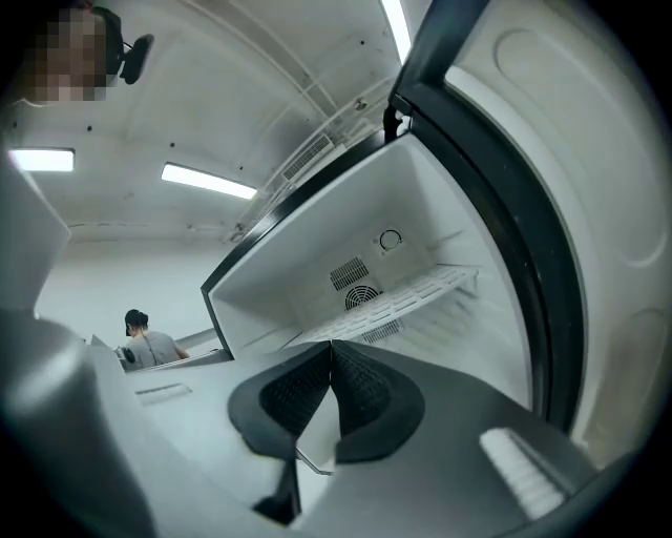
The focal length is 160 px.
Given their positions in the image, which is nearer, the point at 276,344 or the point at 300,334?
the point at 276,344

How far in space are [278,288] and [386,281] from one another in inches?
10.44

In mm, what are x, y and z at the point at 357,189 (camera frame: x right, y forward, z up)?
(28, 184, 94)

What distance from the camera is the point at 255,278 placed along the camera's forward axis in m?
0.272

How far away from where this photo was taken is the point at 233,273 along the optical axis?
0.715 feet

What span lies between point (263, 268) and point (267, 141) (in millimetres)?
2686

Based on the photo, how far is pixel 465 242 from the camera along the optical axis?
0.472 ft

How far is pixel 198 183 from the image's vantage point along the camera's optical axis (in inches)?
52.18

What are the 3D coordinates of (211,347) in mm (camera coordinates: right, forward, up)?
(-1897, 1920, -1251)

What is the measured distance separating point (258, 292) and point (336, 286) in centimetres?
17.8

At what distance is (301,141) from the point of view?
7.295ft

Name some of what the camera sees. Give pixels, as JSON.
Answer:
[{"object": "white wire shelf", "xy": [420, 290]}]

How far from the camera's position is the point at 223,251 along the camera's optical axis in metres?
2.844

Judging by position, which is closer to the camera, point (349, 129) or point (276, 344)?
point (276, 344)

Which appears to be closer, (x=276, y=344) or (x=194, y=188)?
(x=276, y=344)

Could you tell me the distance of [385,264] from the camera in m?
0.336

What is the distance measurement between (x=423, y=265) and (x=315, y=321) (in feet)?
0.943

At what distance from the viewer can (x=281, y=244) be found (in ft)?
0.713
